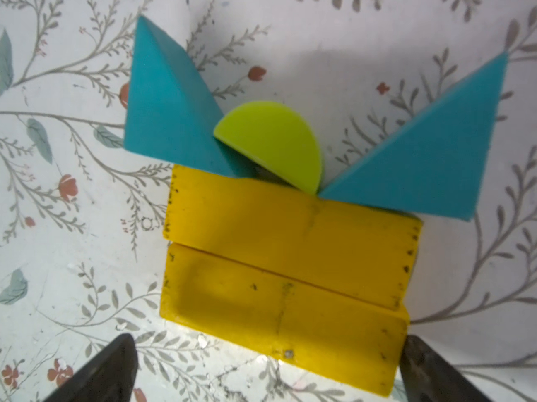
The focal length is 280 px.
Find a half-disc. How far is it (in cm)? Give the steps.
Position in the image: (275, 145)
Opposite edges: (232, 110), (322, 166)
Span in the image = √((322 - 232)² + (166 - 110)²) = 106 px
True span ≈ 3.2 cm
Distance from the camera = focal length · true span / span in the image = 280 · 3.2 / 106 = 8.5 cm
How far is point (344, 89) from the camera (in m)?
0.10
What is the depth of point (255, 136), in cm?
8.4
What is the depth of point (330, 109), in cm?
10.6
